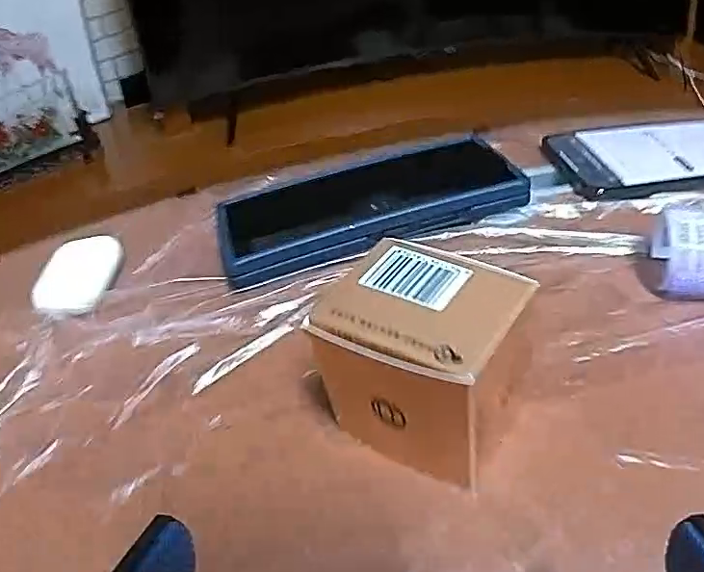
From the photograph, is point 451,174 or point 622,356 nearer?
point 622,356

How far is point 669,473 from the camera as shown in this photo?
0.18 m

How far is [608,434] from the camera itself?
0.637 feet

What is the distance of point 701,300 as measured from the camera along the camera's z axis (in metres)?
0.24

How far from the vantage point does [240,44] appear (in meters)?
1.11

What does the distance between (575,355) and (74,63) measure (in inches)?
60.10

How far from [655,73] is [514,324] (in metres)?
1.32

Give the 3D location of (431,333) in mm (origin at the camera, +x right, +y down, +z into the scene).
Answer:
(23, 13, 166)

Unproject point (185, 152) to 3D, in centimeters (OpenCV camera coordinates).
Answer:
(-34.0, -27.4, 115.1)

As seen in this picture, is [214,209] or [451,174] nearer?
[451,174]

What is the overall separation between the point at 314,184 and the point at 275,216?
0.03 m

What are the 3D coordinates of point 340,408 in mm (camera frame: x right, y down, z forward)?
(-4, 42, 203)

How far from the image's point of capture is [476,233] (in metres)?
0.29

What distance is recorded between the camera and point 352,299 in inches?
7.18

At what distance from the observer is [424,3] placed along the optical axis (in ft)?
3.69

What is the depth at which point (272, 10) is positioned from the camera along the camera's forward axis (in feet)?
3.55

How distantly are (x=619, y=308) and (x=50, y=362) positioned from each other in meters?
0.27

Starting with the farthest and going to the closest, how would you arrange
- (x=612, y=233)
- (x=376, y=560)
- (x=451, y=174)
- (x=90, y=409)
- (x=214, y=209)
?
(x=214, y=209) > (x=451, y=174) > (x=612, y=233) > (x=90, y=409) > (x=376, y=560)

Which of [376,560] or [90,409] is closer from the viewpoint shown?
[376,560]

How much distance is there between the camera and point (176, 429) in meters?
0.23

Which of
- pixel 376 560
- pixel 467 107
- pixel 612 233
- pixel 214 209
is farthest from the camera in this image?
pixel 467 107

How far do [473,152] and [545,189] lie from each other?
1.78 inches

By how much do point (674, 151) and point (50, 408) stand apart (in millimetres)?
372
